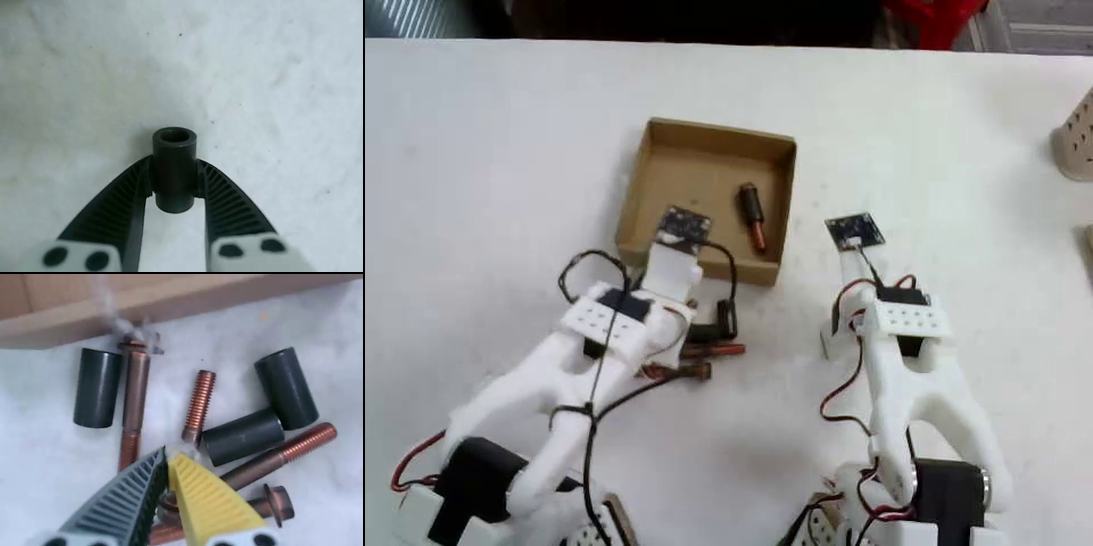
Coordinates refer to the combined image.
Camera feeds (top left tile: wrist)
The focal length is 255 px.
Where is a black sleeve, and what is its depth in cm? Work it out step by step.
Pixel: (174, 164)
Endpoints: (175, 127), (175, 213)
Size in pixels = 213 - 127 = 86 px
True size ~ 4.0 cm
Distance from the camera = focal length * true size / size in pixels = 255 * 4.0 / 86 = 11.9 cm
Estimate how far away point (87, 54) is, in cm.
11.0
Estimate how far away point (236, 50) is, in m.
0.111
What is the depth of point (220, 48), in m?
0.110
